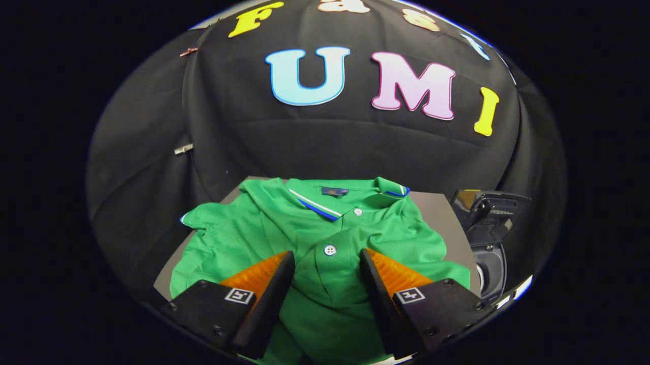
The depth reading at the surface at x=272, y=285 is 81 millimetres.
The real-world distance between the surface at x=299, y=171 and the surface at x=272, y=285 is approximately 753 millimetres.
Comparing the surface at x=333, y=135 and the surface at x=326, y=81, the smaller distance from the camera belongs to the surface at x=326, y=81.
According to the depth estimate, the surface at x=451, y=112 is 504 millimetres from the camera.
